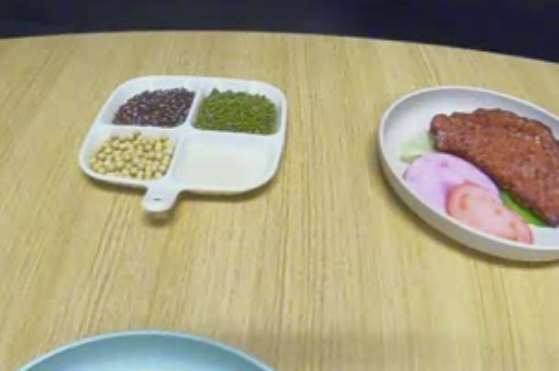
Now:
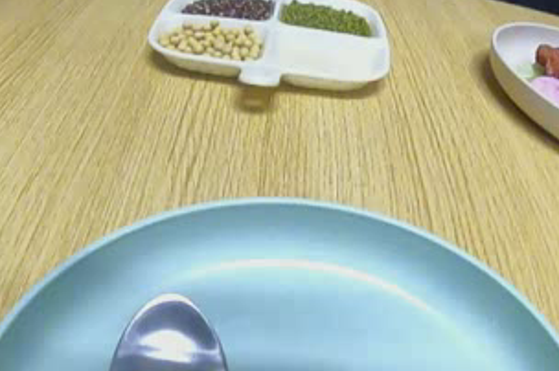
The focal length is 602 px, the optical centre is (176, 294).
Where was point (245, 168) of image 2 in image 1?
[142, 283]
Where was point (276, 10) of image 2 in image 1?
[194, 105]
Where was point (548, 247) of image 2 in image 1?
[381, 335]
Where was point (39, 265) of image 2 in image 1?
out of view
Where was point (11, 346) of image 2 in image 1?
out of view
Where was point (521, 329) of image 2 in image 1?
out of view
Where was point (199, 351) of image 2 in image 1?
out of view
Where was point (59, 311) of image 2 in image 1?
out of view
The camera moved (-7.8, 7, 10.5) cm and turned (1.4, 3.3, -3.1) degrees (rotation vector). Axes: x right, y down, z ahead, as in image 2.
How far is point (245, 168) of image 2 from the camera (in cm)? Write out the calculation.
In image 1: (142, 283)
Lens distortion: too large to triangulate
Depth by eye ~ 28.8 cm
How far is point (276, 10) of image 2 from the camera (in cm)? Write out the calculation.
In image 1: (194, 105)
Lens distortion: too large to triangulate
Depth by eye ~ 39.6 cm
